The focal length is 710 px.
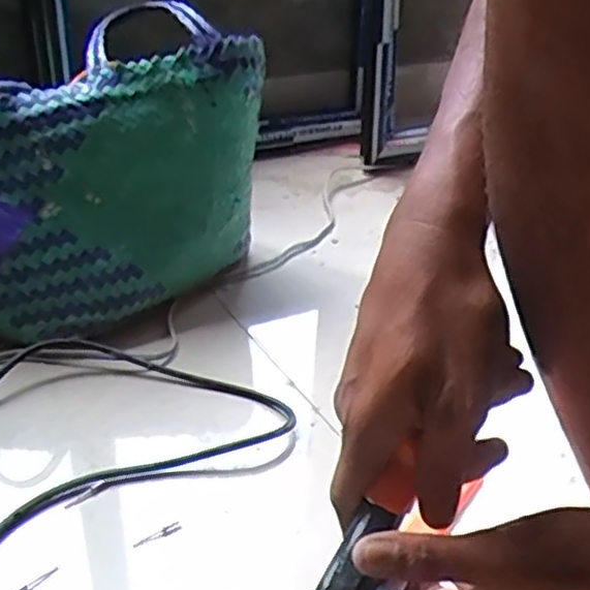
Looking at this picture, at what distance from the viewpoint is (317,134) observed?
1.31 m

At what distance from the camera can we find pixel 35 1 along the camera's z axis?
1.00m

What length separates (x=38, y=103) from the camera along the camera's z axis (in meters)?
0.70

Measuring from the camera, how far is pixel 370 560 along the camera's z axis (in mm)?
287

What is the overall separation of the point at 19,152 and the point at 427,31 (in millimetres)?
1028

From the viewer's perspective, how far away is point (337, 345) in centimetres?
84.5

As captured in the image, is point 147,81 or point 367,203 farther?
point 367,203

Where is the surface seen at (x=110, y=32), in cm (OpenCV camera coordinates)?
(-21.1, -29.8, 80.6)

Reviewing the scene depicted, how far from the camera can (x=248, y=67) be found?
30.47 inches

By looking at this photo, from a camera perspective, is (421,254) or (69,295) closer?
(421,254)

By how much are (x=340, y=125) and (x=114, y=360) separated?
2.600ft

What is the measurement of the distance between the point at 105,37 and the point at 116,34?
36 millimetres

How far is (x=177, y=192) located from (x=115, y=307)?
135mm

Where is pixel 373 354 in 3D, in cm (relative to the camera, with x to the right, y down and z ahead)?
(3.4, 2.6, 30.7)

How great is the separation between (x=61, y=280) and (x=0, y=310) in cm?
6.9

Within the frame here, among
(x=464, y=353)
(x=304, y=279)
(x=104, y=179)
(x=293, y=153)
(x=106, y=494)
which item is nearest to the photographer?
(x=464, y=353)

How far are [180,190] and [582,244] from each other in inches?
20.75

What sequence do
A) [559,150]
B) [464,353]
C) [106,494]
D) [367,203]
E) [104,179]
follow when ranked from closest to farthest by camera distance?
[559,150]
[464,353]
[106,494]
[104,179]
[367,203]

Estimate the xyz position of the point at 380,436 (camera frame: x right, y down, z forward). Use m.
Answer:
(0.037, 0.061, 0.304)

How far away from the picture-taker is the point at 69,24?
3.446 ft

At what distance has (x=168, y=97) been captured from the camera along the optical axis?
72.8cm

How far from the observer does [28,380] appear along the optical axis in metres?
0.65
